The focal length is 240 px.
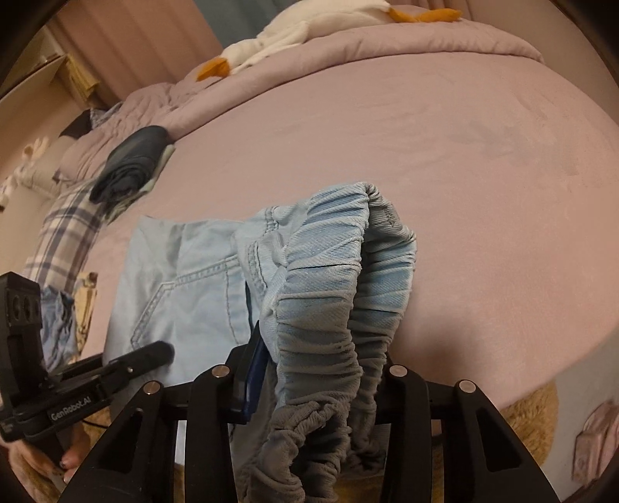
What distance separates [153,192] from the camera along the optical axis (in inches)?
17.17

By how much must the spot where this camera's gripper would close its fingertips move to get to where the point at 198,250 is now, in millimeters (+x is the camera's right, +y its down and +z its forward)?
(-80, -46, 32)

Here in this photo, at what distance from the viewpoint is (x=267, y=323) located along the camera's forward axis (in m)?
0.087

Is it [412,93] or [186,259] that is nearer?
[186,259]

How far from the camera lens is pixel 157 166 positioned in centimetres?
47.4

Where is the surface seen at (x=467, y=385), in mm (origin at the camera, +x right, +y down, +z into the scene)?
(56, 43, 62)

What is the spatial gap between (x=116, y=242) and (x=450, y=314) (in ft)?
1.933

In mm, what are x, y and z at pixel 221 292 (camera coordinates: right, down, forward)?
(-55, 18, 144)

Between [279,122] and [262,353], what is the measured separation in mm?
382

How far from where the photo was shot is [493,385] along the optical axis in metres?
0.100

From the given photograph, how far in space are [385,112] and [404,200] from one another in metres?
0.170

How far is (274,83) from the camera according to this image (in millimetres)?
471

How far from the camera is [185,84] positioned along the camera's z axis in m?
0.801

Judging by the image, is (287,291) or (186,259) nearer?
(287,291)

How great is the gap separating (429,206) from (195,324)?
200mm

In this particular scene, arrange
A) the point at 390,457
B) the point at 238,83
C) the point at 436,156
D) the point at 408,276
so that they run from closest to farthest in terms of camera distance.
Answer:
the point at 390,457 → the point at 408,276 → the point at 436,156 → the point at 238,83

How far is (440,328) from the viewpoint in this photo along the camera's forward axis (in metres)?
0.132

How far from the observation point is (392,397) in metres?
0.069

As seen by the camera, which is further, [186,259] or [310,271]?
[186,259]

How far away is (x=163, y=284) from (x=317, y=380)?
0.140m

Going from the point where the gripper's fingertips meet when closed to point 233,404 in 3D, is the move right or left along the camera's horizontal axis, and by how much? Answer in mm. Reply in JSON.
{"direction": "left", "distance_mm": 25}

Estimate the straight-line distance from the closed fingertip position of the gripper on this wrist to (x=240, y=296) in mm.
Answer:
46

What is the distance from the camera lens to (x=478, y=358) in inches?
4.43

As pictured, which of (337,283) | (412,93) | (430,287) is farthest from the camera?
(412,93)

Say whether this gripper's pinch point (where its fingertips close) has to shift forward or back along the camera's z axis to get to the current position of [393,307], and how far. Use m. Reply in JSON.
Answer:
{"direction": "back", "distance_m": 0.035}

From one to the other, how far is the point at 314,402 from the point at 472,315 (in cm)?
12.0

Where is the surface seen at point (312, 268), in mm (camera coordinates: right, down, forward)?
(1, 1, 77)
